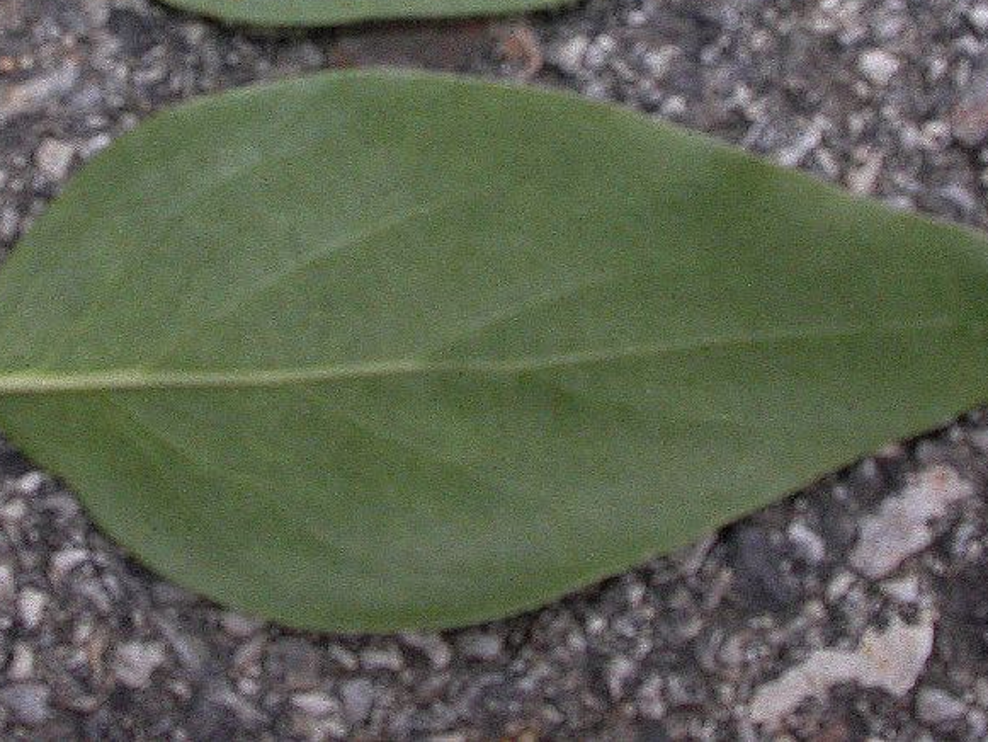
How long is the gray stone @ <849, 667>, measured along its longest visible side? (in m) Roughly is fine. About 0.01 m.
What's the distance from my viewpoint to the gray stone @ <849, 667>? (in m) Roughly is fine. Roughly 0.17 m.
